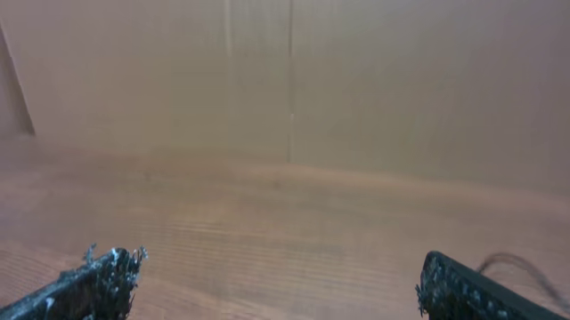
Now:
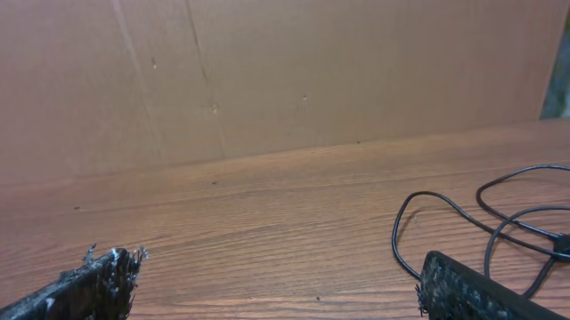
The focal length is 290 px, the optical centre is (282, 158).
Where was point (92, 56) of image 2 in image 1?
[194, 44]
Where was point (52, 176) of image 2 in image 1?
[135, 143]
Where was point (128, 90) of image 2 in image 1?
[218, 80]
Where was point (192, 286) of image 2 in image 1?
[241, 283]
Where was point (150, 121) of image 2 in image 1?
[229, 112]
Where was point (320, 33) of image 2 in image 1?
[419, 57]
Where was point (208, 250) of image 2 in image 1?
[261, 251]
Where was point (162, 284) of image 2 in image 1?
[214, 272]
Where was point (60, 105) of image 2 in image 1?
[157, 82]
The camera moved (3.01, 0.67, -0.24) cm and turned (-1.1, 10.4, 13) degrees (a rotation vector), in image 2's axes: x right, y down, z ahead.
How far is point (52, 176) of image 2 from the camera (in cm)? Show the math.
In image 1: (135, 143)
Lens distortion: small
Without the rotation = (135, 143) rotated by (1.1, -10.4, -13) degrees = (61, 179)
Disparity in x = 61 - 52 = 9 px, too small to triangulate
Estimated depth: about 71.3 cm
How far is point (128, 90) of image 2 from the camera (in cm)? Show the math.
In image 1: (218, 80)
Lens distortion: small
Without the rotation = (218, 80) rotated by (1.1, -10.4, -13) degrees = (142, 93)
Disparity in x = 142 - 128 = 14 px
Pixels from centre = 142 - 282 = -140 px
Depth = (focal length * move right - pixels from centre * move ahead) / disparity = (290 * 3.01 - (-140) * (-0.24)) / 14 = (872.9 - 33.6) / 14 = 839.3 / 14 = 59.9 cm
